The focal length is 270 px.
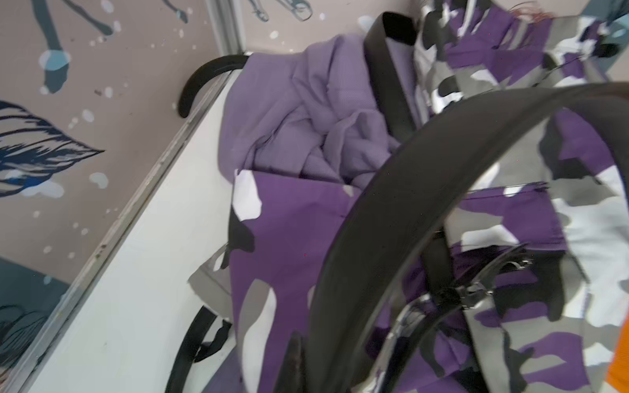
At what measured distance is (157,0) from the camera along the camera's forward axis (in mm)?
358

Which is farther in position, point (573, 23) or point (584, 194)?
point (573, 23)

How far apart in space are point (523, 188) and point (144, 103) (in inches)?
19.13

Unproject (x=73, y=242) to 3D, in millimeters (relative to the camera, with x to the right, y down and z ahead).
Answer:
(-295, 53, 320)

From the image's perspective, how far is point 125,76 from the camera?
13.35 inches

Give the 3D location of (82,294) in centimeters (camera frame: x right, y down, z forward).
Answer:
(-28.3, 11.2, 31.9)

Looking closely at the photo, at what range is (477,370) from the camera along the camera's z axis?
0.227 metres

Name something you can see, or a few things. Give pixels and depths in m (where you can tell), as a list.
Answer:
- lilac trousers (299, 105): 0.361 m
- belt (382, 215)
- camouflage trousers (502, 245): 0.253 m

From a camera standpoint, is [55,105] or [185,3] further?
[185,3]

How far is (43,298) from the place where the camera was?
30.0cm

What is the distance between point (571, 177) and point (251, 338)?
328 mm

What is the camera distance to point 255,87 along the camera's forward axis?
0.385 meters

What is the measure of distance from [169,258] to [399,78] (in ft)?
1.103

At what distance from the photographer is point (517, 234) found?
0.845 feet

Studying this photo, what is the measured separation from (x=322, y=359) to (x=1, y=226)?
35.3 centimetres

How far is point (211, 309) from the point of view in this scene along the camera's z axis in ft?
0.812

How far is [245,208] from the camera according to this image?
0.251 metres

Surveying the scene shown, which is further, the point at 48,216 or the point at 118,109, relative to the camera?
the point at 118,109
